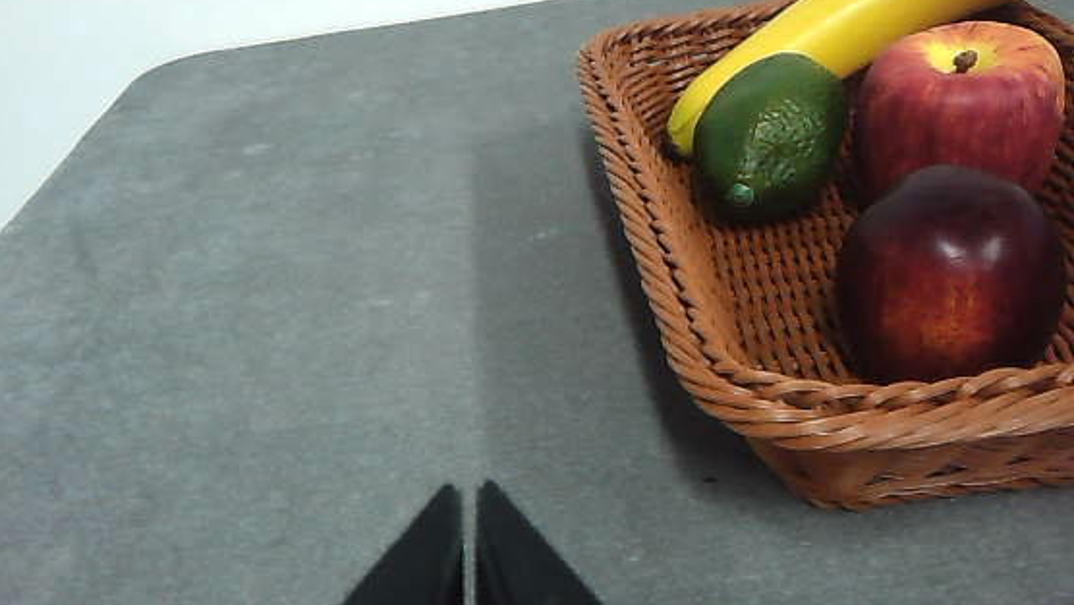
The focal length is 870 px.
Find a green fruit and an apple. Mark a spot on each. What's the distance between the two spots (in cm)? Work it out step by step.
Green fruit: pixel (771, 128), depth ≈ 33.5 cm
Apple: pixel (968, 93), depth ≈ 30.0 cm
Offset in the image plane ≈ 5.5 cm
Depth offset = 33.5 − 30.0 = 3.5 cm
Distance = √(offset in the image plane² + depth offset²) = √(5.5² + 3.5²) = 6.5 cm
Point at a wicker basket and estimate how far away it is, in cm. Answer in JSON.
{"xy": [740, 296], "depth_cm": 32.8}
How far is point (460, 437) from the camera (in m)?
0.303
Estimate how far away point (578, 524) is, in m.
0.264
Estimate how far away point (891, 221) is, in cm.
26.0
